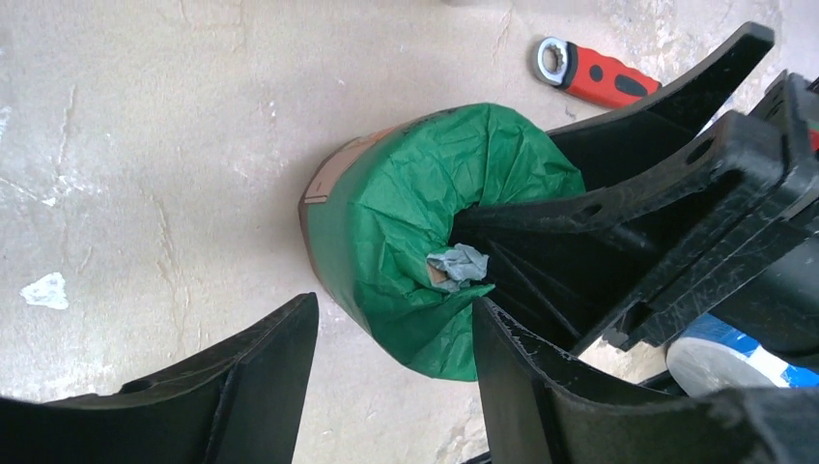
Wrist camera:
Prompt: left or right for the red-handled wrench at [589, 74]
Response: Right

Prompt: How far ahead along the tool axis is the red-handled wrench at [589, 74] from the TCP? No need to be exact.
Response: 0.22 metres

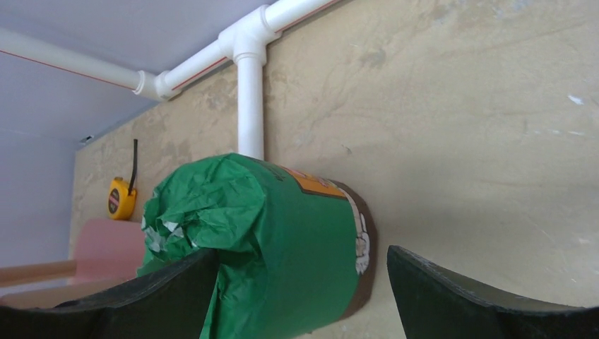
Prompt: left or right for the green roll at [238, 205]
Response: Left

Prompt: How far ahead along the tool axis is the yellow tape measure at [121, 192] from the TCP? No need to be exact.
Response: 0.24 metres

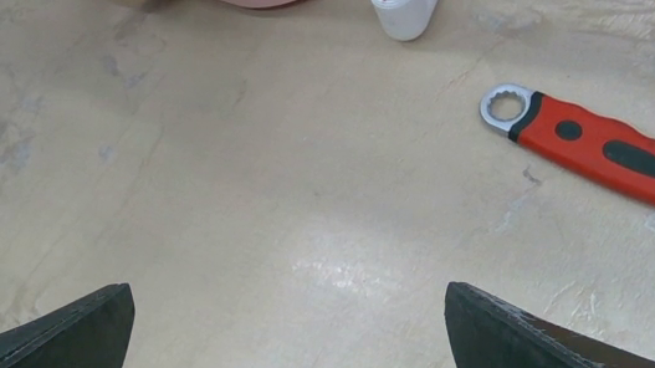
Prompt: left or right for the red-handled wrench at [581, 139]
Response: Right

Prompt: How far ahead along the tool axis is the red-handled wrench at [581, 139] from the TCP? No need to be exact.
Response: 0.14 metres

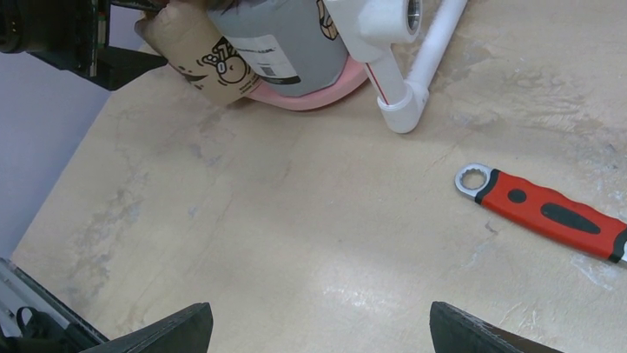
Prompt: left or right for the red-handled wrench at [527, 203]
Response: Right

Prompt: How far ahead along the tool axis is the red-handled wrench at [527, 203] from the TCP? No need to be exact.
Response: 0.14 metres

